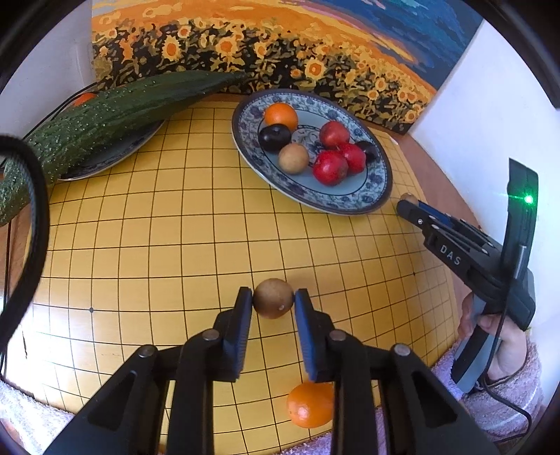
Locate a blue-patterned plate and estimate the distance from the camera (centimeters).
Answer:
(350,207), 17.3 centimeters

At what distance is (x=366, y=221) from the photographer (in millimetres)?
190

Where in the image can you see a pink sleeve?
(514,397)

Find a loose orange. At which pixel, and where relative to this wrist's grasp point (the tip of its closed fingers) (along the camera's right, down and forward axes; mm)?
(310,404), offset (23, 61, -36)

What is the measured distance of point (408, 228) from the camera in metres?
0.206

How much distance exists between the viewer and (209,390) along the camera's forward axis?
54 millimetres

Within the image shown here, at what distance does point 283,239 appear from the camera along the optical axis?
0.160 m

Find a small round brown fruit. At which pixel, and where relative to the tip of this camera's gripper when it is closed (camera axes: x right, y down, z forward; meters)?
(273, 298), offset (0.002, -0.003, -0.018)

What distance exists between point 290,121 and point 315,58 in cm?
11.6

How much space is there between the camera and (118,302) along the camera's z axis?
112mm

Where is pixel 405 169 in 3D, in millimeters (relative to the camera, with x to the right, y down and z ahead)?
(192, -98, 251)

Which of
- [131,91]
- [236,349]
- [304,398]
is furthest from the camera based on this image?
[131,91]

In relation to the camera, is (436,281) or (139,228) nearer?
(139,228)

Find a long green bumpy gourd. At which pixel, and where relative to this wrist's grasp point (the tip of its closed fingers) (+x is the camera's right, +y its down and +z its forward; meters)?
(105,116), offset (-0.124, -0.127, -0.026)

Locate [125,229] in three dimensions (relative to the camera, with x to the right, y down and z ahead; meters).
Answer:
(-0.106, -0.006, 0.131)

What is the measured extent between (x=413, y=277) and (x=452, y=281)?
3.66 inches

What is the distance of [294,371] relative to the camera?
0.412ft

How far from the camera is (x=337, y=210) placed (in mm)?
162

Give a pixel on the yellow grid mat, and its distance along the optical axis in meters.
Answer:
[175,245], 0.138 meters

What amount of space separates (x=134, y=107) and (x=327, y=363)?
198 millimetres

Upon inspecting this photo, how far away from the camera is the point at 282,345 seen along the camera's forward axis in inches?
5.15

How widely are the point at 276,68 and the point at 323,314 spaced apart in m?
0.262

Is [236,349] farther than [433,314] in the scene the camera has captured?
No
